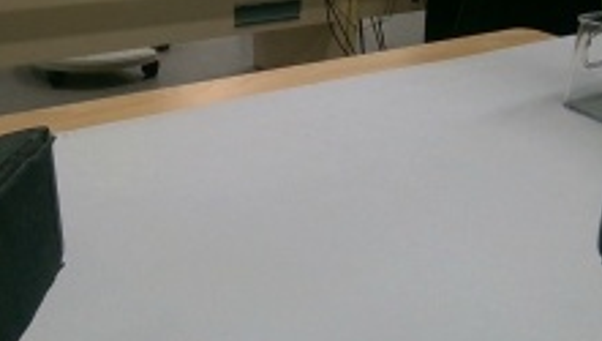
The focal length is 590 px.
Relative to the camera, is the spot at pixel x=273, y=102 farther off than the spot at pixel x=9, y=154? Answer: Yes.
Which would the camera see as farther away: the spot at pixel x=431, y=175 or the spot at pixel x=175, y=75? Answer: The spot at pixel x=175, y=75.
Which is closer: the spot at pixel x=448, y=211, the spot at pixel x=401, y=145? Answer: The spot at pixel x=448, y=211.
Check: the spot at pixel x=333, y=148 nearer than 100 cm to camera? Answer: Yes.
